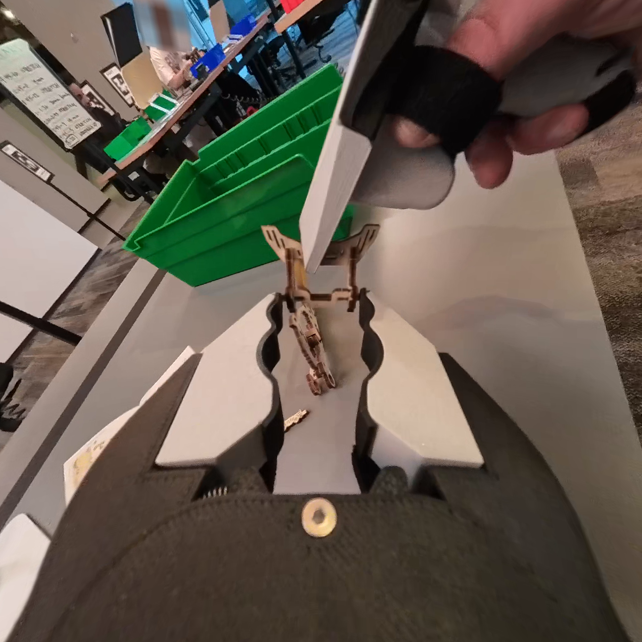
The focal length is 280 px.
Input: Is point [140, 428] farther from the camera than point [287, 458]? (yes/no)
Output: no
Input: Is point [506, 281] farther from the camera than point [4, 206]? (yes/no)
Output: no
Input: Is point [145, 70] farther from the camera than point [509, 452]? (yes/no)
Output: yes
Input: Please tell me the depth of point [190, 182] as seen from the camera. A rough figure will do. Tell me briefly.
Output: About 47 centimetres.
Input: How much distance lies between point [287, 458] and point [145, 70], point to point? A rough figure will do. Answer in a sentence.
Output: That's roughly 291 centimetres.
